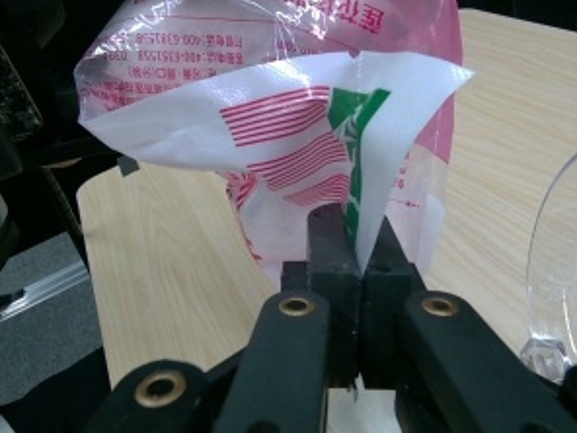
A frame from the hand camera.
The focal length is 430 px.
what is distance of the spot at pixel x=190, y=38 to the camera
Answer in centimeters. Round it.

11 centimeters

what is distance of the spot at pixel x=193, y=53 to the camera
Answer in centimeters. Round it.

11 centimeters

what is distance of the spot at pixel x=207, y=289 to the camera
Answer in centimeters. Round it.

34 centimeters

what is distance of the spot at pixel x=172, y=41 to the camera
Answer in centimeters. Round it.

12 centimeters

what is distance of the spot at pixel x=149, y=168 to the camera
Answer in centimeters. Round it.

50 centimeters

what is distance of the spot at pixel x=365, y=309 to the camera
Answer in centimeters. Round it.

8 centimeters

